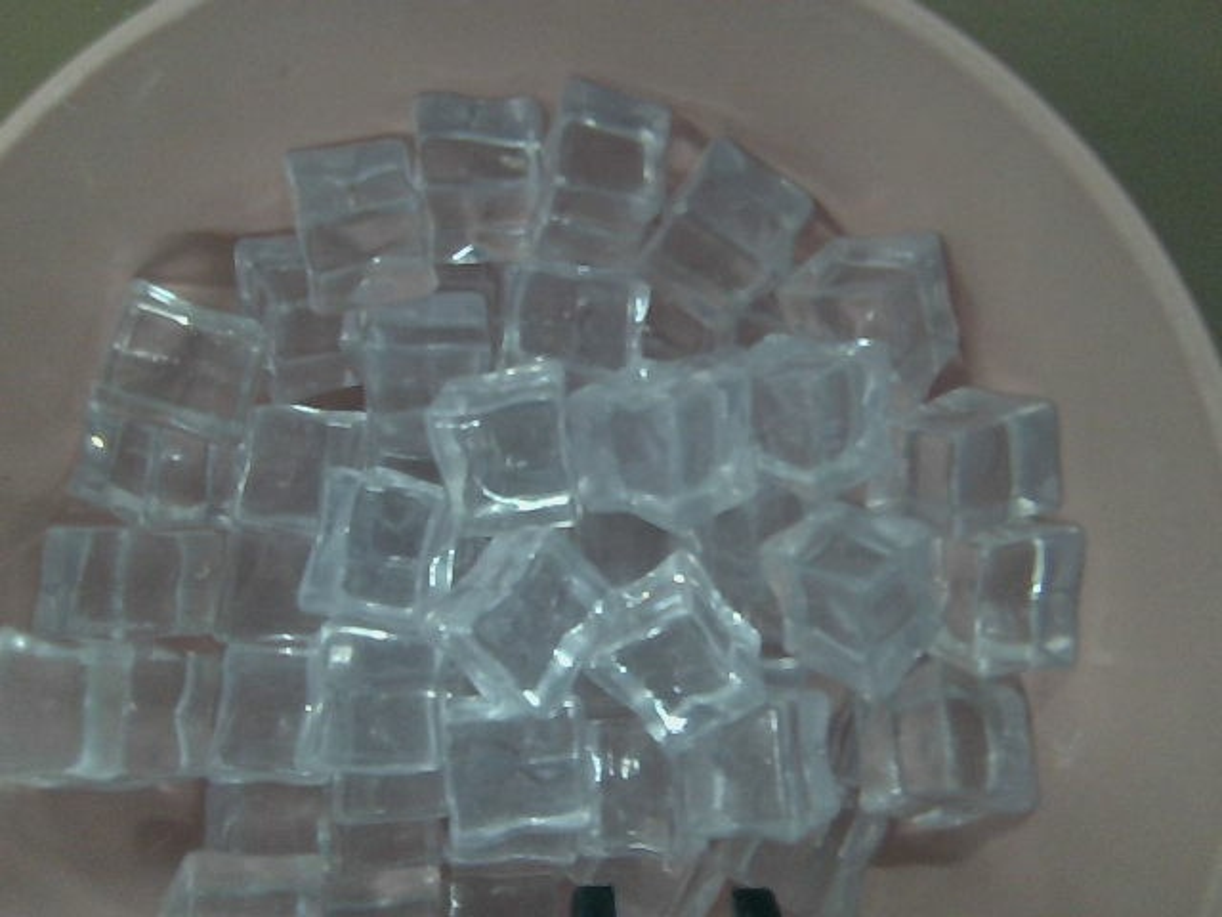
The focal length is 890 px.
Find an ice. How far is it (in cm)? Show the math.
Location: (482, 144)
Edges: (479, 98), (479, 260)
Size in pixels = 260 - 98 = 162 px
Physical size ≈ 2.7 cm
Distance = focal length × physical size / size in pixels = 890 × 2.7 / 162 = 14.8 cm
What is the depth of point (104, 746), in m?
0.148
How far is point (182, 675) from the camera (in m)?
0.154
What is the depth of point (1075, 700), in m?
0.151
